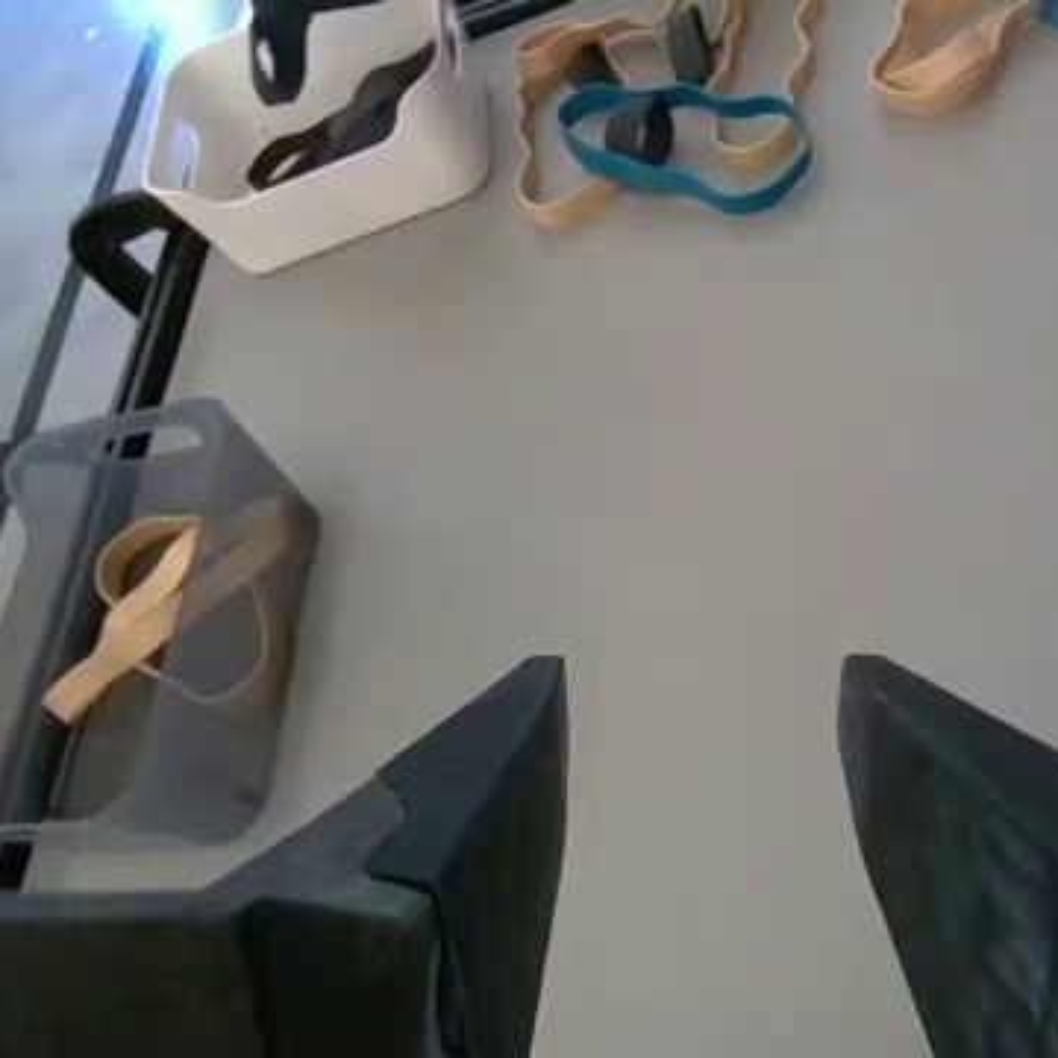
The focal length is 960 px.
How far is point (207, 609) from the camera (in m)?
0.41
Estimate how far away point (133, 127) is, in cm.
247.9
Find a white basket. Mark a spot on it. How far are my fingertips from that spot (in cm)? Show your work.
Where the fingertips would meet: pixel (702, 704), depth ~ 11.0 cm
White basket: pixel (268, 224), depth ~ 56.4 cm
Forward = object depth - fingertip depth = 56.4 - 11.0 = 45.4 cm
Right of the fingertips ~ -21.6 cm
Down from the fingertips ~ -20.6 cm
Distance = sqrt(forward**2 + right**2 + down**2) = sqrt(45.4**2 + (-21.6)**2 + (-20.6)**2) = 54.3 cm
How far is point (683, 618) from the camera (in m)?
0.40
